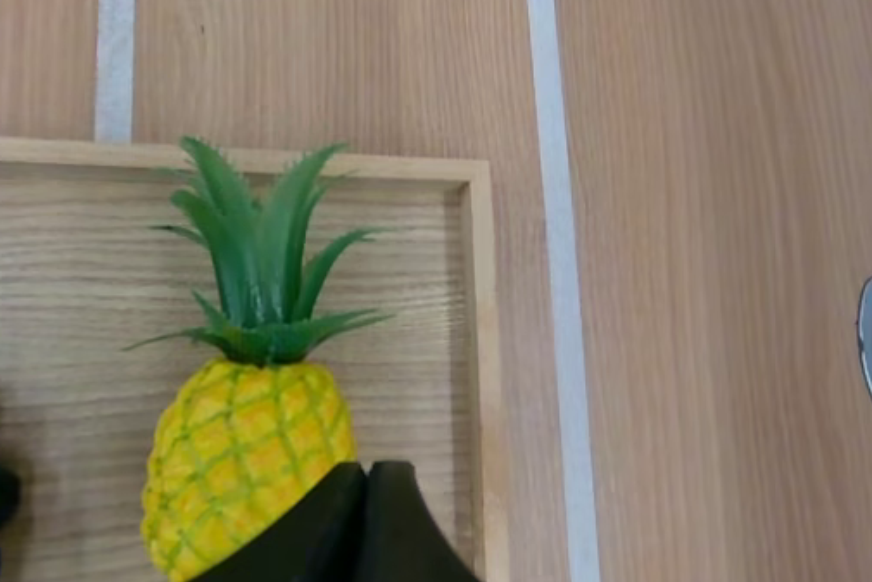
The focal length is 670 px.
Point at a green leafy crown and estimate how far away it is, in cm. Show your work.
Pixel: (254, 239)
Opposite edges: (266, 364), (277, 179)
Size in pixels = sqrt((277 - 266)^2 + (364 - 179)^2) = 185 px
Physical size: about 5.2 cm
Depth = focal length * physical size / size in pixels = 670 * 5.2 / 185 = 18.8 cm
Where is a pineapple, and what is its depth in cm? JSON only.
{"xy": [254, 429], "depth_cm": 17.0}
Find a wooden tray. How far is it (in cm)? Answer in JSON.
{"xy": [26, 254], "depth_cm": 21.4}
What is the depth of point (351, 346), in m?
0.23
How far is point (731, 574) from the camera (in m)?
0.26
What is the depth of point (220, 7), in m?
0.25
